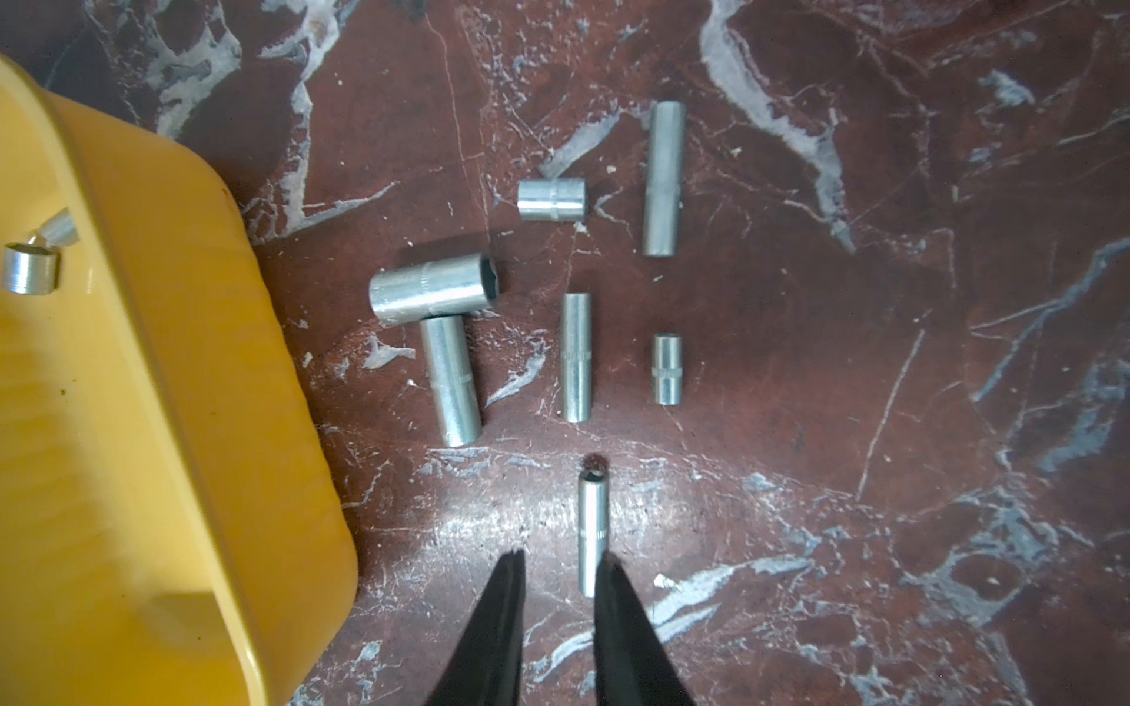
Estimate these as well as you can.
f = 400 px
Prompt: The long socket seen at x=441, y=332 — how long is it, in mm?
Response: ~48 mm

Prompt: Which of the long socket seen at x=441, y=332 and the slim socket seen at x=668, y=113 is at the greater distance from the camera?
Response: The long socket

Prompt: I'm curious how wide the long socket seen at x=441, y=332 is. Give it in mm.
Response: ~17 mm

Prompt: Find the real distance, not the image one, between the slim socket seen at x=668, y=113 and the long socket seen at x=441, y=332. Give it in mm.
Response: ~108 mm

